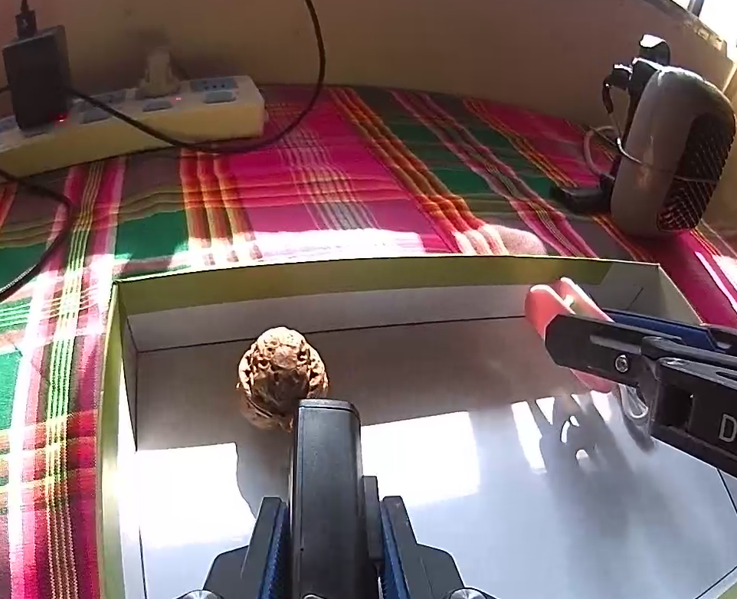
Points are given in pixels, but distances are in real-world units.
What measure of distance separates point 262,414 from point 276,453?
0.015 meters

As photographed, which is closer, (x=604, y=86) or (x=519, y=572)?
(x=519, y=572)

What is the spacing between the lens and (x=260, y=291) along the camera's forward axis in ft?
0.510

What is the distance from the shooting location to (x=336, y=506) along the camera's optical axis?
0.101 metres

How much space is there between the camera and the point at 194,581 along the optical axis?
104mm

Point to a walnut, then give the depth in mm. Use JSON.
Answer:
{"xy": [281, 375], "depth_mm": 130}

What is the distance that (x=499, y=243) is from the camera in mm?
251

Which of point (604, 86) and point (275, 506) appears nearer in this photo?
point (275, 506)

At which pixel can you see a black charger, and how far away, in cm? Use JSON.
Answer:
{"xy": [37, 77], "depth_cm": 23.0}

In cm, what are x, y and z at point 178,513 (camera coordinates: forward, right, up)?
(11.8, -5.5, -6.0)

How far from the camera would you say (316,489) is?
10.3cm

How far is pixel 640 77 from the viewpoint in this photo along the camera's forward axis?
0.871 ft

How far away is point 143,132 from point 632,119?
0.324 m

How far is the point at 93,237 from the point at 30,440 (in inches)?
4.51

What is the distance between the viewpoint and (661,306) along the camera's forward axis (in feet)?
0.678

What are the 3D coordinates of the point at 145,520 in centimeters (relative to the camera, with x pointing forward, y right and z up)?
(11.4, -6.4, -6.1)

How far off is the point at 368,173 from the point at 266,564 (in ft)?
0.805

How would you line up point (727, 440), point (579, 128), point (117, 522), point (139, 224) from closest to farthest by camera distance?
point (727, 440)
point (117, 522)
point (139, 224)
point (579, 128)

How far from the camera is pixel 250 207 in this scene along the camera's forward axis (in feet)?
0.781
